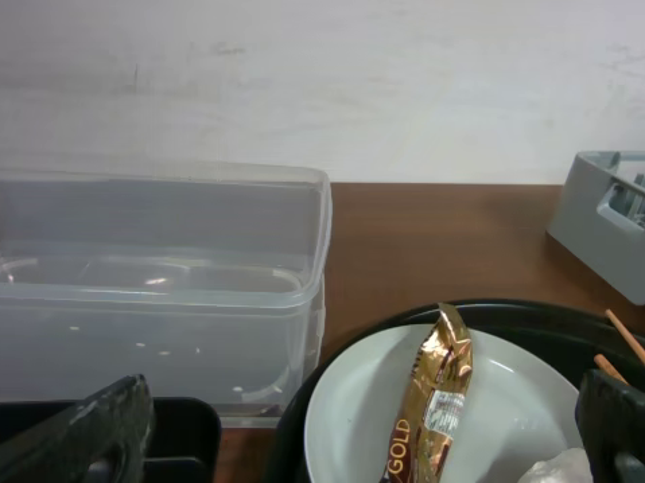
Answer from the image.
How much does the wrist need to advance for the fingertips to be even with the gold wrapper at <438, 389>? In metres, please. 0.139m
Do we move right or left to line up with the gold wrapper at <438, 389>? right
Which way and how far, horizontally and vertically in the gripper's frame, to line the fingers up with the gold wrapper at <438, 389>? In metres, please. right: 0.045m / down: 0.136m
